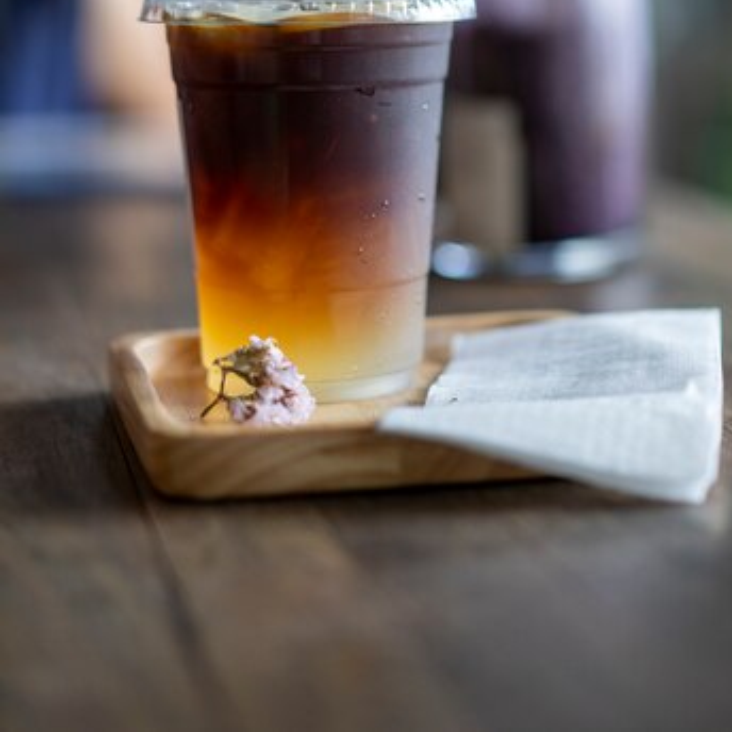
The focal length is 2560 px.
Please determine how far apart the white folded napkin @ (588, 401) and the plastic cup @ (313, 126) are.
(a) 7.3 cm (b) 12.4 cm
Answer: b
